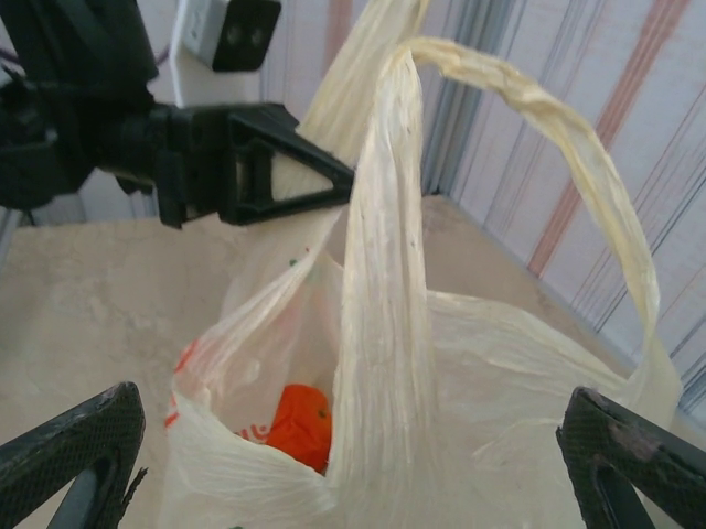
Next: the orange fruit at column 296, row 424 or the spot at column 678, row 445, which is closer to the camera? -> the spot at column 678, row 445
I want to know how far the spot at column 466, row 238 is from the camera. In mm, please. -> 750 mm
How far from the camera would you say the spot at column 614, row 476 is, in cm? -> 7.9 cm
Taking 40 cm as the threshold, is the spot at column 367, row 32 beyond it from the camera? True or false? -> false
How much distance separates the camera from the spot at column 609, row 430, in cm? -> 7.6 cm
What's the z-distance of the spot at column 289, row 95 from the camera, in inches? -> 28.0 in
